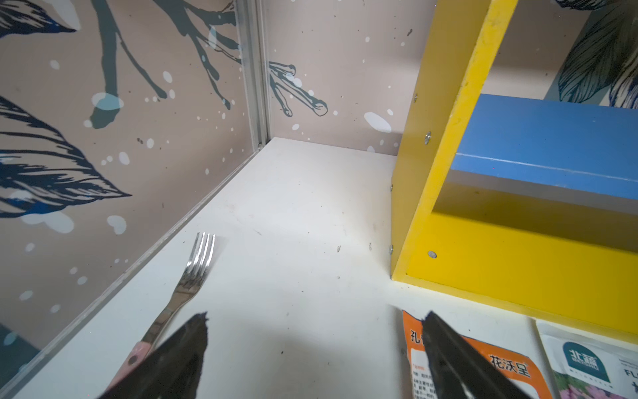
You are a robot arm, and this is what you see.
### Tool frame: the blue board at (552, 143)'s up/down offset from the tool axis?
The gripper's vertical error to the blue board at (552, 143), expressed in its own frame, is 4.4 cm up.

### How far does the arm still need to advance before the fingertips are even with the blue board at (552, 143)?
Looking down the gripper's axis, the fingertips are behind the blue board at (552, 143) by 10.6 cm.

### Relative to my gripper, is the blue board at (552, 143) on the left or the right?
The lateral correction needed for the blue board at (552, 143) is to the right.

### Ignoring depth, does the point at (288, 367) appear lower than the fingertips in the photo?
Yes.

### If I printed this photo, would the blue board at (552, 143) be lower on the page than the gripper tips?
No.

